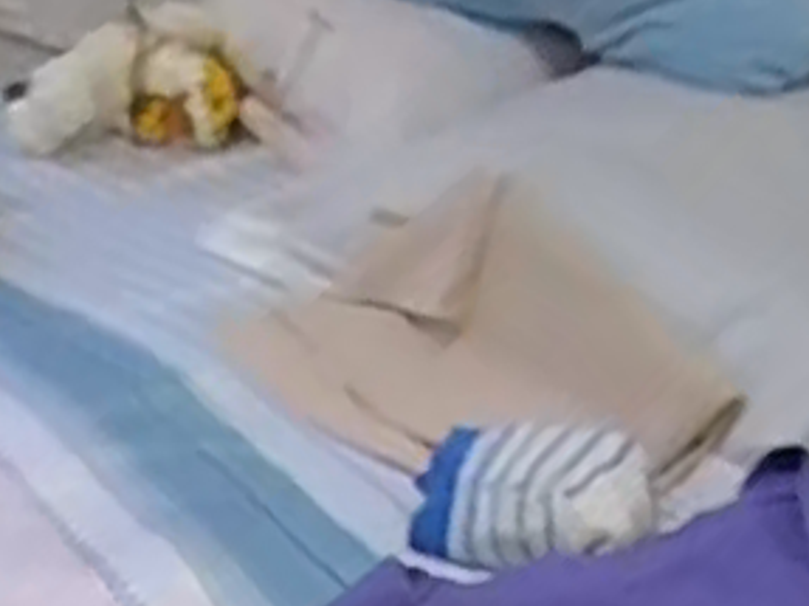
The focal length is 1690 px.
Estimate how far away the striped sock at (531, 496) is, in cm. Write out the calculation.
Edges: (409, 523), (656, 502)
Actual size ≈ 10.9 cm
Size in the image = √((656 - 409)² + (523 - 502)²) = 248 px
Distance = focal length · actual size / size in the image = 1690 · 10.9 / 248 = 74.3 cm
